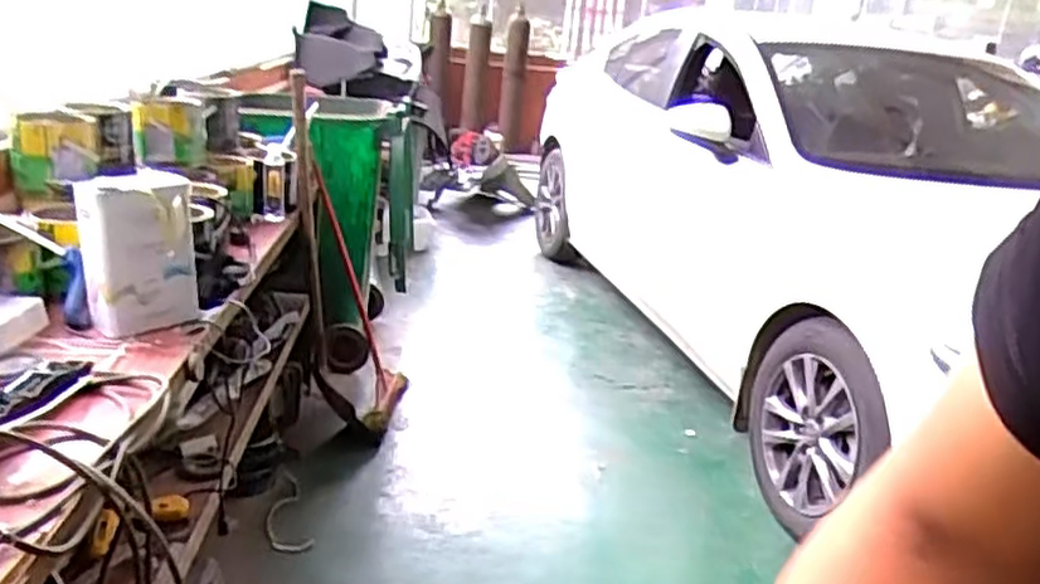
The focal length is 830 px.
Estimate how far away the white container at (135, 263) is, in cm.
146.6
